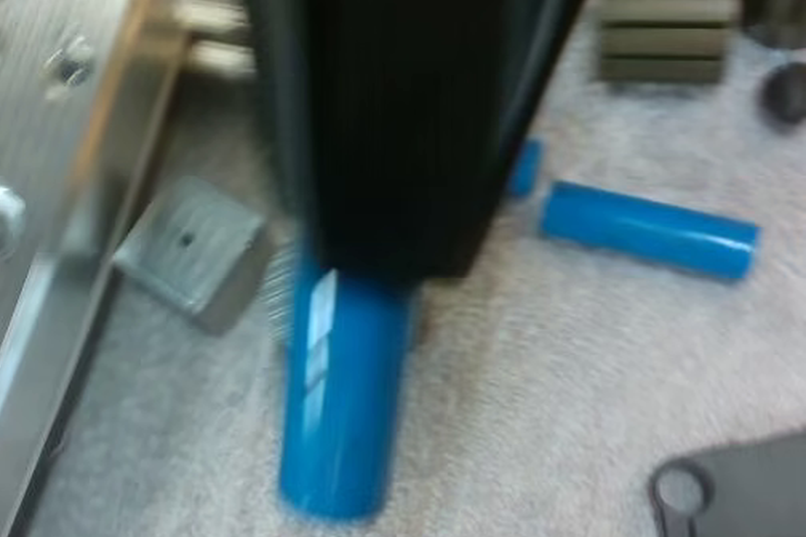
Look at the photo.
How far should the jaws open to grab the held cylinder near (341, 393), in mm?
16 mm.

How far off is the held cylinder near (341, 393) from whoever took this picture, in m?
0.135 m.

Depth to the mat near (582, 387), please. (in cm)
31.4 cm.

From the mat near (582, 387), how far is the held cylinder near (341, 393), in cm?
19.8 cm.

